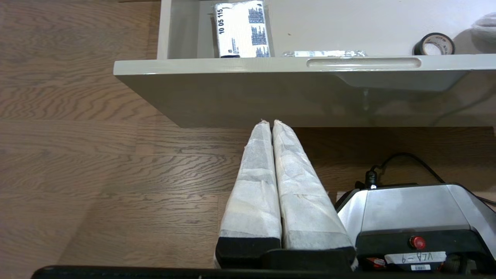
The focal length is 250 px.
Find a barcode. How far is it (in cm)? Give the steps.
Pixel: (417, 267)
Edge pixels: (411, 268), (430, 267)
Span in the image = √((430 − 411)² + (268 − 267)²) = 19 px
Actual span ≈ 4.0 cm
Depth = focal length × actual span ÷ span in the image = 250 × 4.0 ÷ 19 = 52.6 cm
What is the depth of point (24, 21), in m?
1.027
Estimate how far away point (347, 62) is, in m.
0.272
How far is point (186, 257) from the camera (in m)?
0.801
